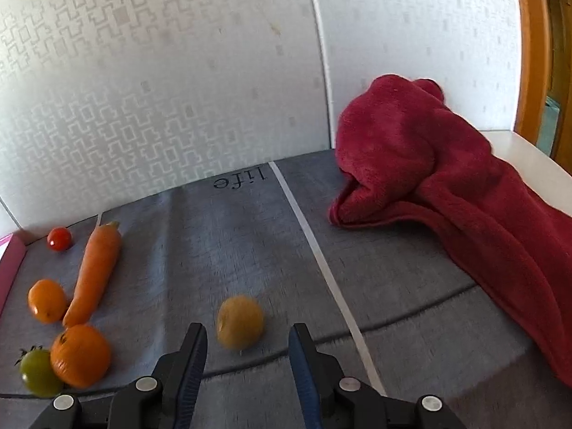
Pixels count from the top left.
> If the gripper fingers can only open to 1 cm, is the small yellow-brown fruit at pixel x=240, y=321 narrow enough to fit between them?
no
> Imagine someone sliding the small yellow-brown fruit at pixel x=240, y=321 over to the red towel at pixel x=482, y=210. Right or left, in the image?
right
> In image coordinates, must the red towel at pixel x=482, y=210 move up or down to reach the small yellow-brown fruit at pixel x=240, y=321?
down
